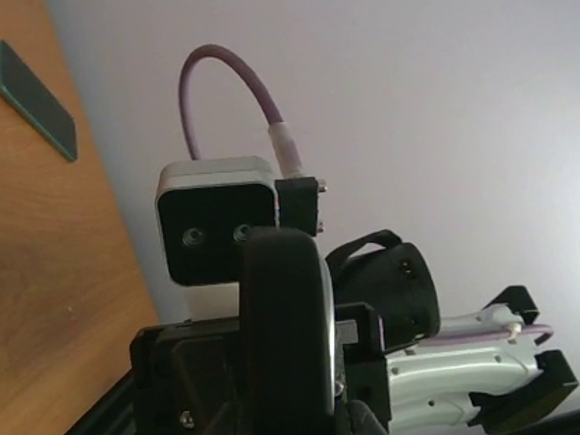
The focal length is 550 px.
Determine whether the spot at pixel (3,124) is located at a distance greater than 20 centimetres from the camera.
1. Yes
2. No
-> 1.
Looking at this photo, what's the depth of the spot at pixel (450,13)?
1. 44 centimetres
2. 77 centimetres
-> 2.
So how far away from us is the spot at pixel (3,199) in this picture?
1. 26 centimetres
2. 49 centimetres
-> 2.
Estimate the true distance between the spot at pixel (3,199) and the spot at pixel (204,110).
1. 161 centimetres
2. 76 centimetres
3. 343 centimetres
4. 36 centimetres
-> 4.
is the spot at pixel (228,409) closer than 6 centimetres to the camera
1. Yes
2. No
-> 2.
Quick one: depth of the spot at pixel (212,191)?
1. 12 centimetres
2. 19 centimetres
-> 2.
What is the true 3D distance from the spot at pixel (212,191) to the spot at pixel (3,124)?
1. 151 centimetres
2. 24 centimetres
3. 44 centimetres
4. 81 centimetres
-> 3.
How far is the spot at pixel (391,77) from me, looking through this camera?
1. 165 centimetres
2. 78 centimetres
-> 2.
